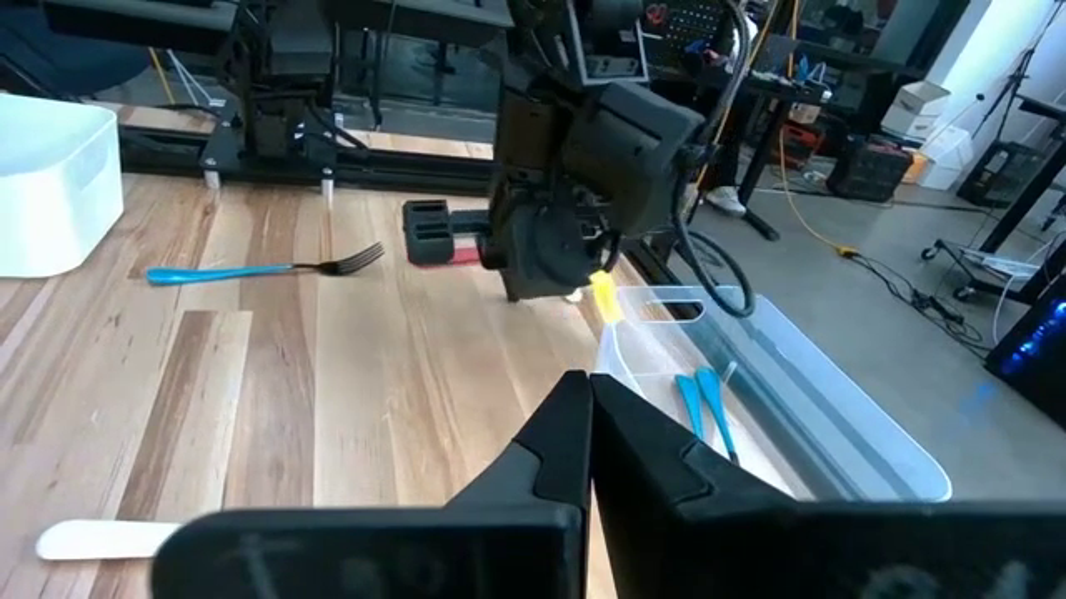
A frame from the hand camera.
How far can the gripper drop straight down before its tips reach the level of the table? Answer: ~20.2 centimetres
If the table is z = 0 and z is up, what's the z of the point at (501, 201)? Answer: ~12.3 centimetres
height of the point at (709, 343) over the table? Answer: ~3.3 centimetres
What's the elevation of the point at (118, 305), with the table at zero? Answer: ~0.0 centimetres
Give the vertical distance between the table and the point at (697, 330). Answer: ~4.4 centimetres
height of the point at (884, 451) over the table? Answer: ~7.1 centimetres
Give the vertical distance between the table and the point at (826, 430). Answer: ~4.5 centimetres
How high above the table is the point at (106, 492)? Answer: ~0.0 centimetres
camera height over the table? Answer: ~27.3 centimetres
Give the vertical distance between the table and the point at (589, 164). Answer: ~17.5 centimetres
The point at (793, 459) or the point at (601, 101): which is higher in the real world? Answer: the point at (601, 101)
